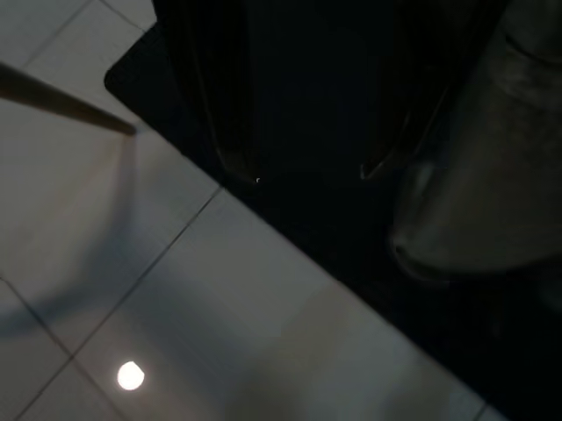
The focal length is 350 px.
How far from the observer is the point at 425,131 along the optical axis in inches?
3.46

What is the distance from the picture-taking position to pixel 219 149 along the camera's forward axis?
0.277 feet

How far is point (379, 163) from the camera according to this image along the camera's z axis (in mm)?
100

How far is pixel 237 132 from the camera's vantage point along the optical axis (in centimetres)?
8.1

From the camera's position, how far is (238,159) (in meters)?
0.086

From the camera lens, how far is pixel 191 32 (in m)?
0.065
